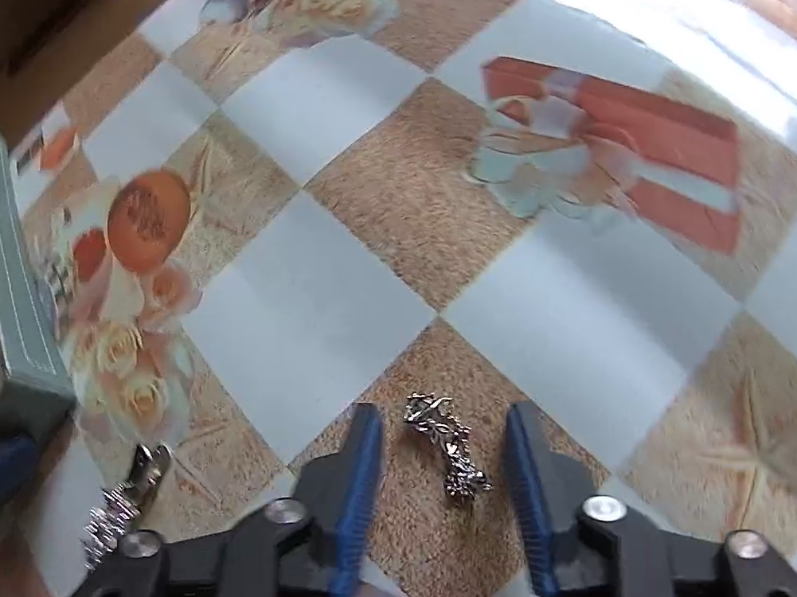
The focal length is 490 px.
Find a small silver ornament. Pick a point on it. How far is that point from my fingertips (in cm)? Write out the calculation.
Where the fingertips would meet: at (445, 431), depth ≈ 12.9 cm
Small silver ornament: at (447, 451), depth ≈ 12.7 cm
Forward = object depth - fingertip depth = 12.7 - 12.9 = -0.2 cm
Right of the fingertips ≈ 0.0 cm
Down from the fingertips ≈ 0.5 cm
Straight-line distance = √(forward² + right² + down²) = √((-0.2)² + 0.0² + 0.5²) = 0.5 cm
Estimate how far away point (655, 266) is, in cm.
13.4
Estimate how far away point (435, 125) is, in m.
0.16
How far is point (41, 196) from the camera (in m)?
0.19
